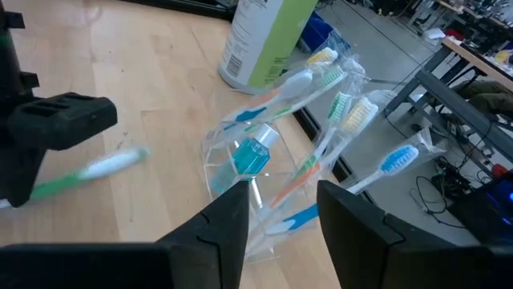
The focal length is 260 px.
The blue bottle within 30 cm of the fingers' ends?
yes
